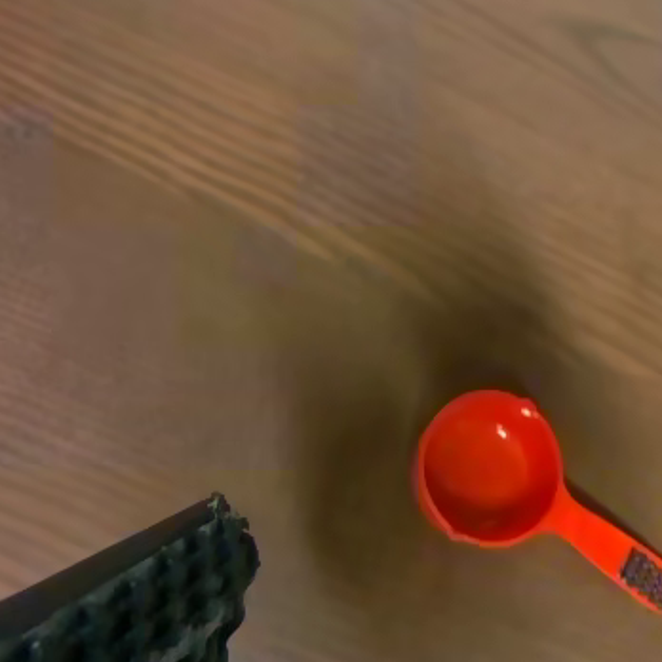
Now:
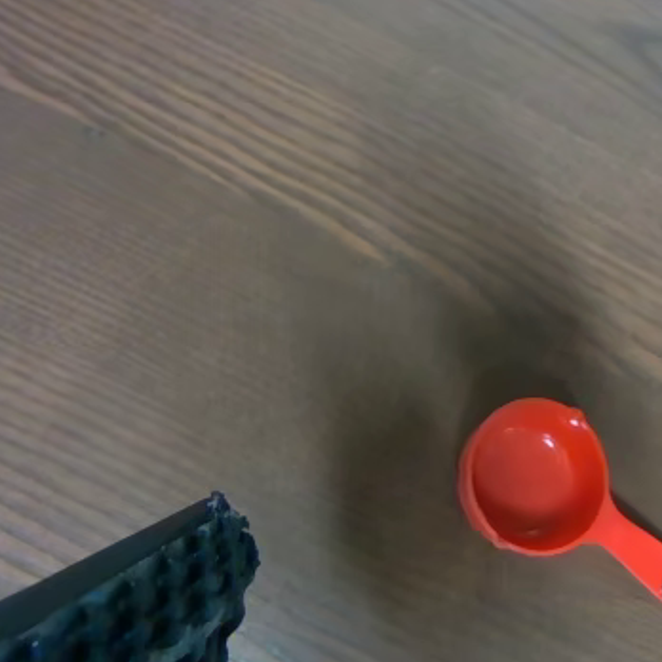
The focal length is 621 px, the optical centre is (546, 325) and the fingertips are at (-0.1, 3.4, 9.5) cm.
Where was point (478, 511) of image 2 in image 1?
[432, 506]
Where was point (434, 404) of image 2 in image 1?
[388, 401]
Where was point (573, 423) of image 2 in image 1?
[525, 413]
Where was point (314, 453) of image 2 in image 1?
[266, 457]
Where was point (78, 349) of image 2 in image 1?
[9, 358]
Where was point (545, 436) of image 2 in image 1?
[497, 427]
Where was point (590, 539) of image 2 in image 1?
[545, 527]
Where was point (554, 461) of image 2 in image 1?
[507, 452]
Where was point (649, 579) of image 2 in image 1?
[606, 564]
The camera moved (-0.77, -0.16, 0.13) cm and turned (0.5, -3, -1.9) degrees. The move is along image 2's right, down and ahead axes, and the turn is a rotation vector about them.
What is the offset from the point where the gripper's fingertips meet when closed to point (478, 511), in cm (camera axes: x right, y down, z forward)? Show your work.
Match in image 1: (432, 506)
Lens distortion: small
Corrected for the turn = (432, 506) rotated by (-0.5, 3, 1.9) degrees = (459, 507)
Disparity in x = 459 - 478 = -19 px
Pixels from centre = 459 - 546 = -87 px
Depth = (focal length * move right - pixels from centre * move ahead) / disparity = (621 * (-0.77) - (-87) * 0.13) / (-19) = (-478.17 - (-11.31)) / (-19) = -466.86 / (-19) = 24.6 cm
Right of the camera = (x - centre x) * depth / focal length = (478 - 546) * 24.6 / 621 = -2.7 cm
Down from the camera = (y - centre y) * depth / focal length = (511 - 325) * 24.6 / 621 = 7.4 cm
Offset = (right, down, depth) - fingertips = (-2.7, 7.4, 24.6) - (-0.1, 3.4, 9.5) = (-2.6, 4.0, 15.1) cm
Between the fingers? no
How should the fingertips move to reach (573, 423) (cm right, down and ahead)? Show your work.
Match in image 1: (525, 413)
Lens distortion: small
Corrected for the turn = (525, 413) rotated by (-0.5, 3, 1.9) degrees = (555, 418)
Disparity in x = 555 - 573 = -18 px
Pixels from centre = 555 - 546 = 9 px
Depth = (focal length * move right - pixels from centre * move ahead) / disparity = (621 * (-0.77) - 9 * 0.13) / (-18) = (-478.17 - 1.17) / (-18) = -479.34 / (-18) = 26.6 cm
Right of the camera = (x - centre x) * depth / focal length = (573 - 546) * 26.6 / 621 = 1.2 cm
Down from the camera = (y - centre y) * depth / focal length = (423 - 325) * 26.6 / 621 = 4.2 cm
Offset = (right, down, depth) - fingertips = (1.2, 4.2, 26.6) - (-0.1, 3.4, 9.5) = (1.3, 0.8, 17.1) cm
Between the fingers? no
